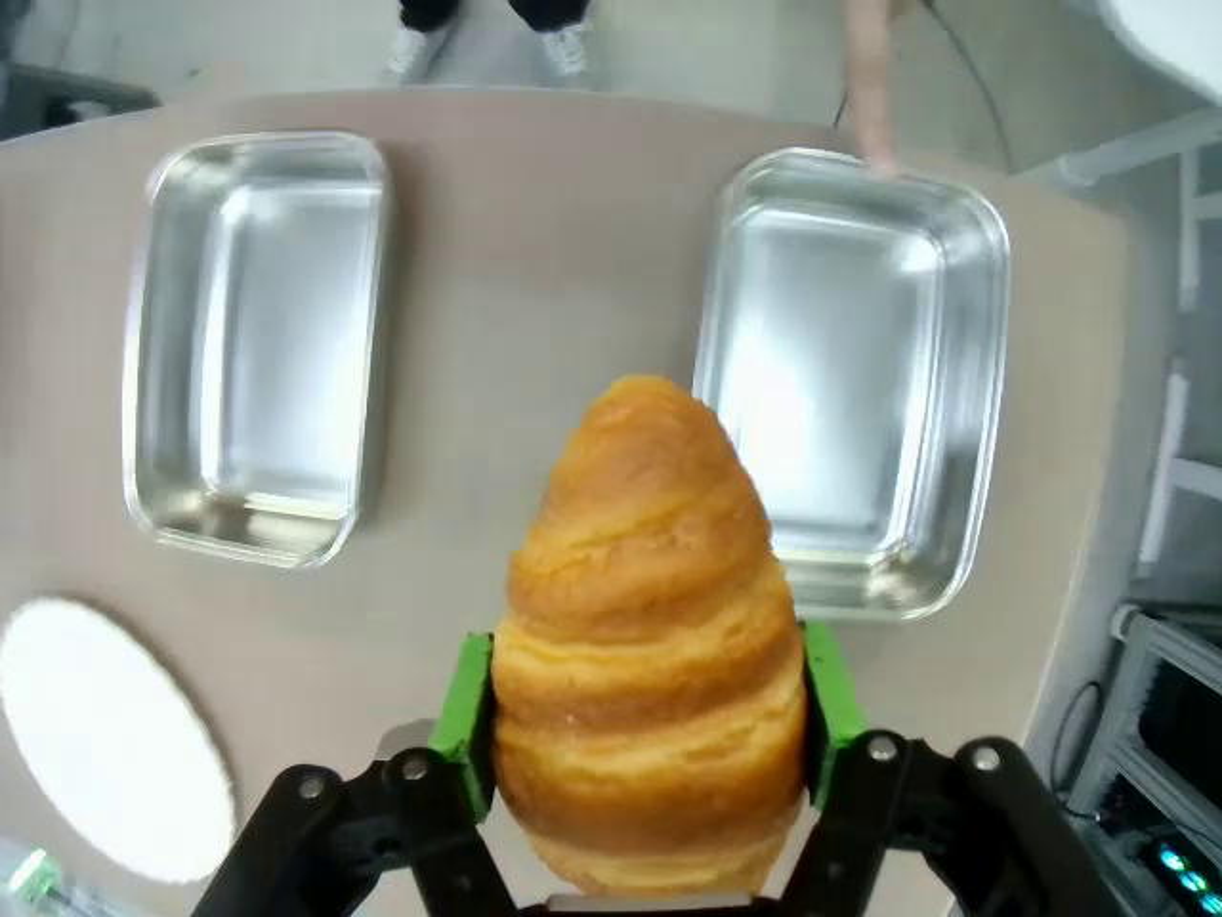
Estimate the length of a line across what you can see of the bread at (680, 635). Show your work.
True size ≈ 5.9 cm
Endpoints: (495, 635), (800, 635)
Apparent size = 800 - 495 = 305 px
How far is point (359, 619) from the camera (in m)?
0.343
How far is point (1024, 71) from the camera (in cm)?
103.5
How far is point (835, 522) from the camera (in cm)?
32.8
